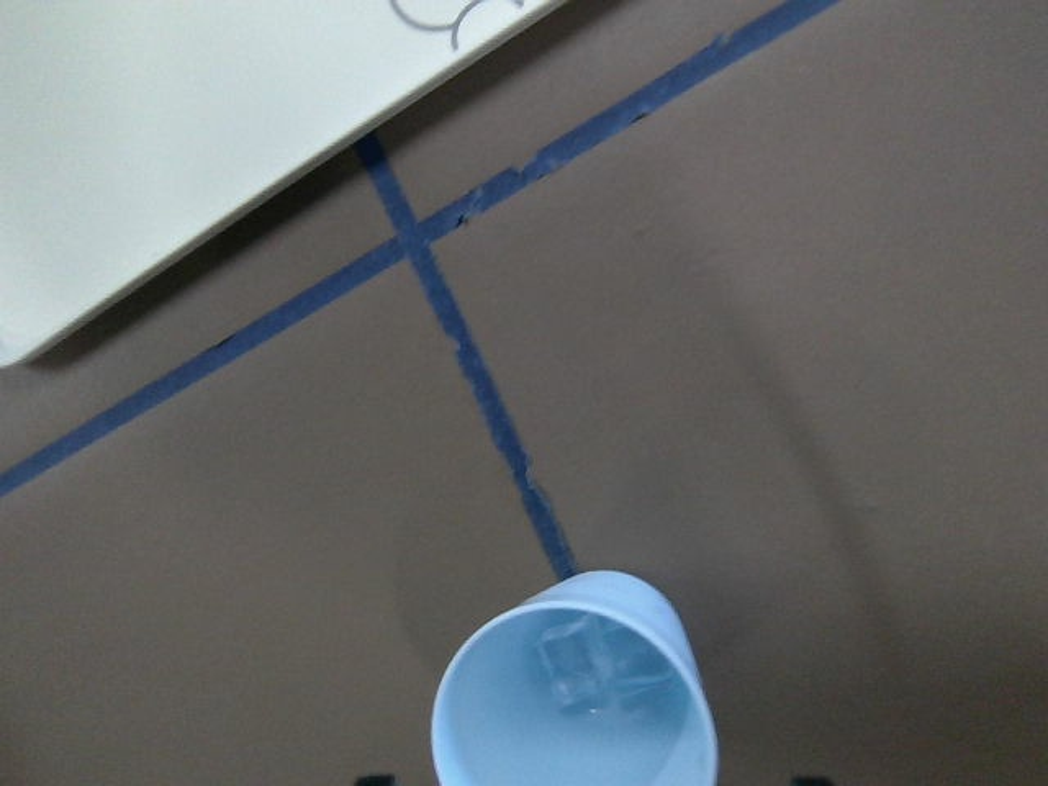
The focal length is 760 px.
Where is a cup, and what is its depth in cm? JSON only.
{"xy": [577, 688], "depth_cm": 26.9}
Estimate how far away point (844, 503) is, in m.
0.260
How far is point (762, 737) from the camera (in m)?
0.266
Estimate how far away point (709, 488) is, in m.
0.270
